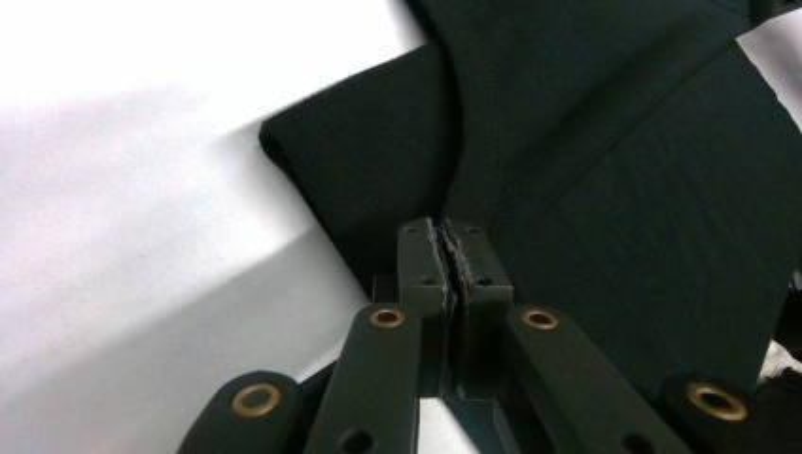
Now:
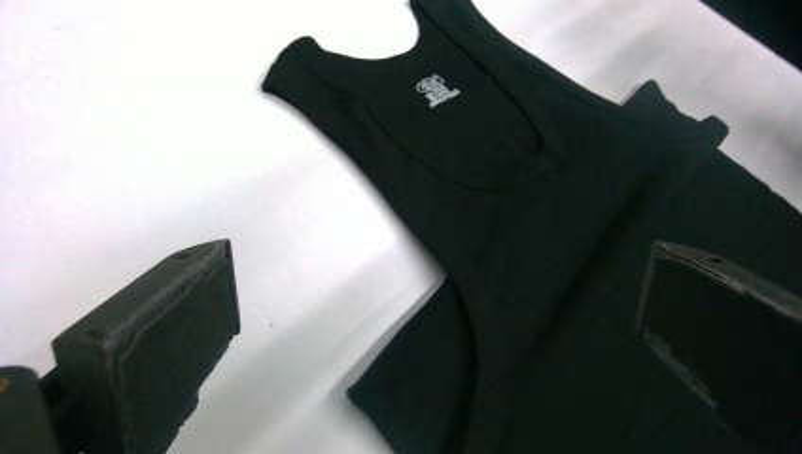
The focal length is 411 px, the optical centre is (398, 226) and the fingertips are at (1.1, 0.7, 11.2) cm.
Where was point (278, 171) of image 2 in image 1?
out of view
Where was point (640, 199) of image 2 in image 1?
[659, 53]
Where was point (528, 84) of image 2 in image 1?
out of view
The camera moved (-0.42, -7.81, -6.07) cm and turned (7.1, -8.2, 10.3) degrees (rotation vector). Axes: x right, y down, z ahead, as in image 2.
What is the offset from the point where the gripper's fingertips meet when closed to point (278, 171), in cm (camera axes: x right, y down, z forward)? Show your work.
Match in image 1: out of view, so can't triangulate
Depth ≈ 23.2 cm
Right of the camera = (x - centre x) × depth / focal length = (278 - 398) × 23.2 / 411 = -6.8 cm
Down from the camera = (y - centre y) × depth / focal length = (171 - 226) × 23.2 / 411 = -3.1 cm
From the fingertips = (right, down, depth) - fingertips = (-6.8, -3.1, 23.2) - (1.1, 0.7, 11.2) = (-7.9, -3.8, 12.0) cm
Between the fingers? no
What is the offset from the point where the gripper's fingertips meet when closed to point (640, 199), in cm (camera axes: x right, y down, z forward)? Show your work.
Match in image 1: (659, 53)
Lens distortion: small
Corrected for the turn = (659, 53) rotated by (-7.1, 8.2, -10.3) degrees = (699, 46)
Disparity in y = 46 - 199 = -153 px
Pixels from centre = 46 - 226 = -180 px
Depth = (focal length × move down - pixels from centre × move ahead) / disparity = (411 × (-7.81) - (-180) × (-6.07)) / (-153) = (-3209.91 - 1092.6) / (-153) = -4302.51 / (-153) = 28.1 cm
Right of the camera ≈ 16.7 cm
Down from the camera ≈ -1.8 cm
From the fingertips = (right, down, depth) - fingertips = (16.7, -1.8, 28.1) - (1.1, 0.7, 11.2) = (15.6, -2.5, 16.9) cm
Between the fingers? no
